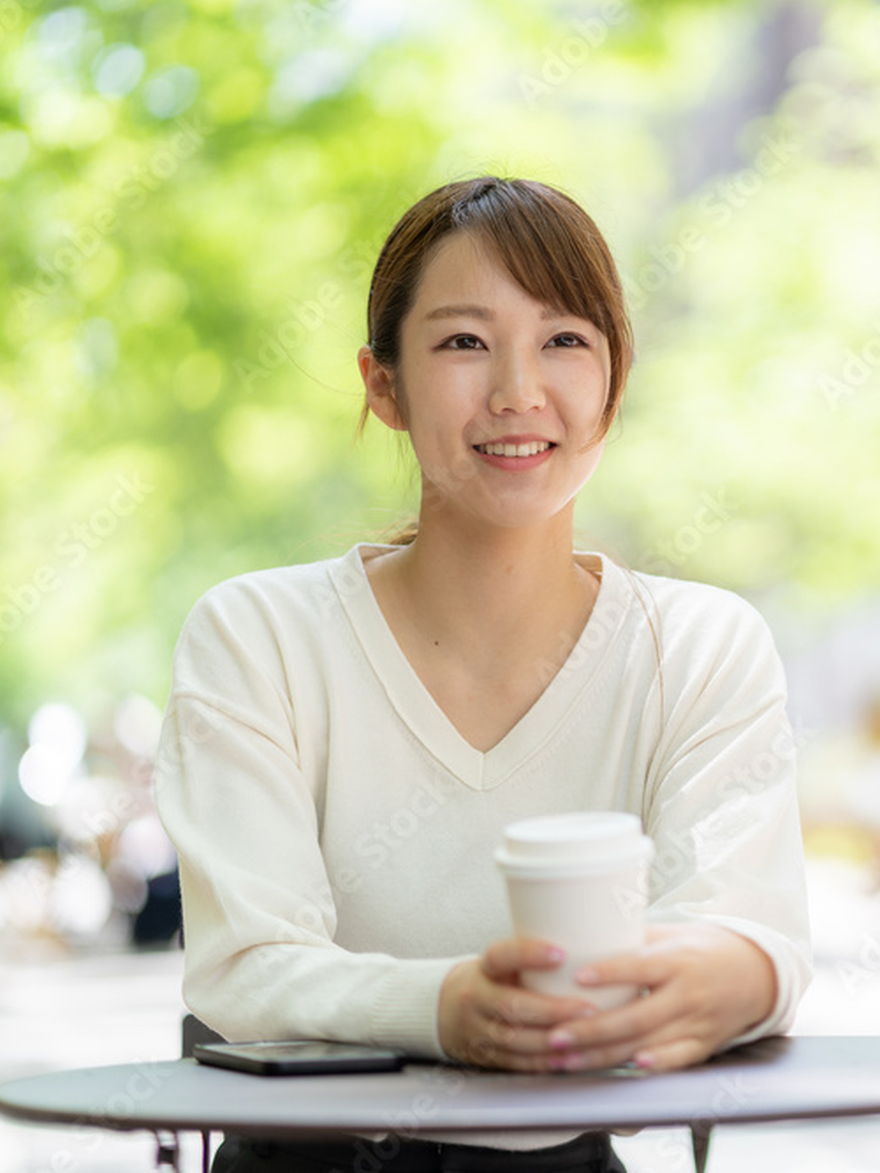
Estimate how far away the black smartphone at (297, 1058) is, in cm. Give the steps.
Opposite edges: (193, 1058), (403, 1058)
Actual size across the view ≈ 12.6 cm
Apparent size = 403 − 193 = 210 px
Focal length ≈ 4860 px
Distance = focal length × actual size / apparent size = 4860 × 12.6 / 210 = 291.6 cm
